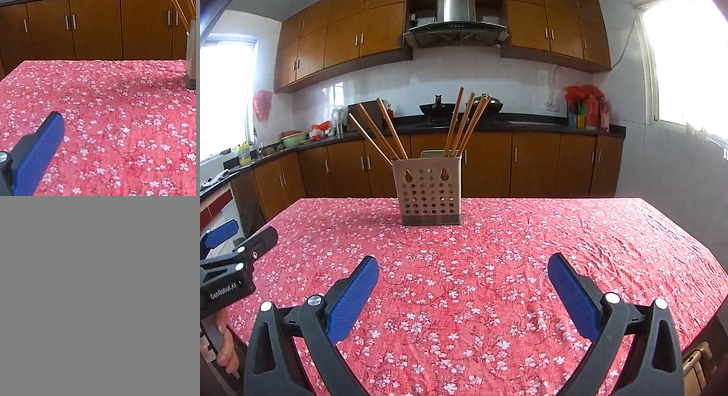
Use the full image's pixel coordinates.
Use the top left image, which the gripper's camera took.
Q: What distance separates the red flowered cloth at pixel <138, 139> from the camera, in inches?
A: 11.8
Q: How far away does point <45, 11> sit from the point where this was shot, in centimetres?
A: 147.9
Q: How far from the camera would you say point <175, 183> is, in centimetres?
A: 22.4
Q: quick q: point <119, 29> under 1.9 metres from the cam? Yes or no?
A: yes
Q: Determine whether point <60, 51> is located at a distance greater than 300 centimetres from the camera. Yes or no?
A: no
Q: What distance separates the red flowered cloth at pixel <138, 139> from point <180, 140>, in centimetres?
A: 6.3
